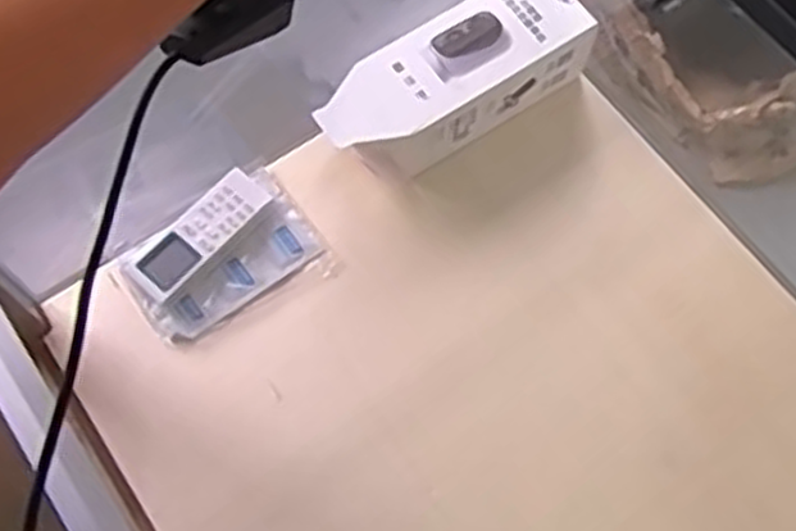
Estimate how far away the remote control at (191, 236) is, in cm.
76.0
